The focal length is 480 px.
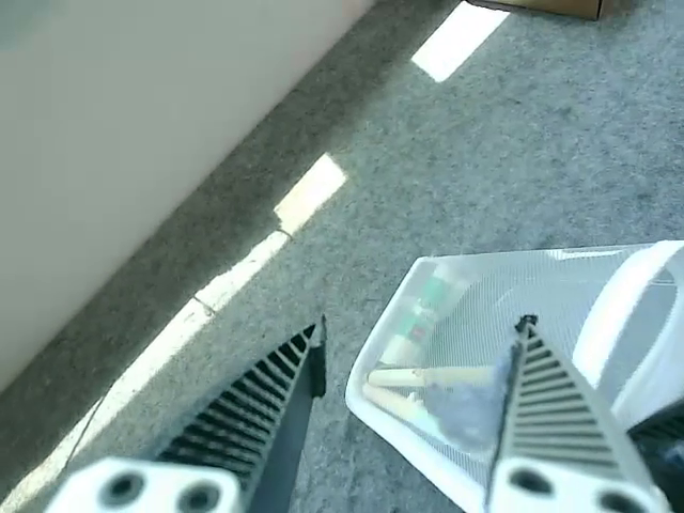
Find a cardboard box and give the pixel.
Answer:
[555,8]

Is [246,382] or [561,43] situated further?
[561,43]

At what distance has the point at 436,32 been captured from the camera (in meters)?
0.508

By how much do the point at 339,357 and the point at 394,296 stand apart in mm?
64

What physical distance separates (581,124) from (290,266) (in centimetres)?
27.1

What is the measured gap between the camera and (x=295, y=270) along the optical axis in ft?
1.389

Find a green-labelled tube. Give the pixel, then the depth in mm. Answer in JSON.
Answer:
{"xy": [422, 312], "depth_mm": 345}

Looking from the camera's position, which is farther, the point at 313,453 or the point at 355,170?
the point at 355,170

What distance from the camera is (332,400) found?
1.170 feet

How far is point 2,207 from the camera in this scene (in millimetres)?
399

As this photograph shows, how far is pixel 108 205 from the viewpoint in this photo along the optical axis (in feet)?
1.519

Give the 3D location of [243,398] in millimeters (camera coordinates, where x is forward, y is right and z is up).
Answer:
(100, -21, -29)

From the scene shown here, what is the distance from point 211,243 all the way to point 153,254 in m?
0.067

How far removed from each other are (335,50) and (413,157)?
0.641ft

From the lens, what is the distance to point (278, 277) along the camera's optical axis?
426mm

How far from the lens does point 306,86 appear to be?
0.537m

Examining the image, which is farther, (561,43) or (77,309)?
(77,309)

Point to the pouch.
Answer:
(487,306)

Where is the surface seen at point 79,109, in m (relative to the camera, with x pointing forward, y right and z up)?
(0.404, -0.219, 0.123)

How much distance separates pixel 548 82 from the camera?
1.403ft
